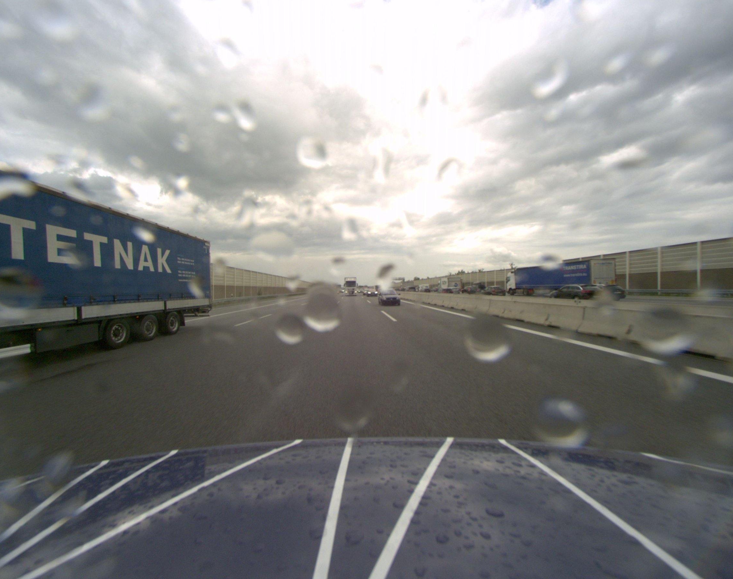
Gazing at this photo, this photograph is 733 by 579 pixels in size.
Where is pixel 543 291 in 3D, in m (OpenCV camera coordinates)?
(22.42, 0.29, 38.99)

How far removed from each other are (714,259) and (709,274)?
161 cm

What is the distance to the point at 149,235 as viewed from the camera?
9.49 metres

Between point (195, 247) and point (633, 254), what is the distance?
51730mm

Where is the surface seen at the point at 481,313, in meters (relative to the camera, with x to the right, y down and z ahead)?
(5.94, 1.28, 15.77)

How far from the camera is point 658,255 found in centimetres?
3800

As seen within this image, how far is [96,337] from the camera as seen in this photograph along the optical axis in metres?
7.33

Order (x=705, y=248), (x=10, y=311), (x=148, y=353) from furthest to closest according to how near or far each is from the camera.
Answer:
(x=705, y=248), (x=148, y=353), (x=10, y=311)

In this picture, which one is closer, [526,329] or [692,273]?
[526,329]

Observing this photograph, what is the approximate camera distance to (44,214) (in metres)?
6.10

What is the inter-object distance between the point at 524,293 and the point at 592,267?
1242cm

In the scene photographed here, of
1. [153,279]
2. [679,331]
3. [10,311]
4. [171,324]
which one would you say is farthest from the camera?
[171,324]

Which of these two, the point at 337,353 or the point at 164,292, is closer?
the point at 337,353

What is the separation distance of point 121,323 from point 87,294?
1.45 meters

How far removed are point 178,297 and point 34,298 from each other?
16.7ft

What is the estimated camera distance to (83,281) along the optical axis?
22.9ft

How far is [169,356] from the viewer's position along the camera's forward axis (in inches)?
296

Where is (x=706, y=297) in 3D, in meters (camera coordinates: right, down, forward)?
(29.88, 0.76, 27.70)

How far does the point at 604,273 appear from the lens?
1205 inches

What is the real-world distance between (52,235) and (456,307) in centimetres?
1879

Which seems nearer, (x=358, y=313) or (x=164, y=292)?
(x=164, y=292)

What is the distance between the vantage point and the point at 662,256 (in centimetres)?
3768

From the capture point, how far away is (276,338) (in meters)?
9.92
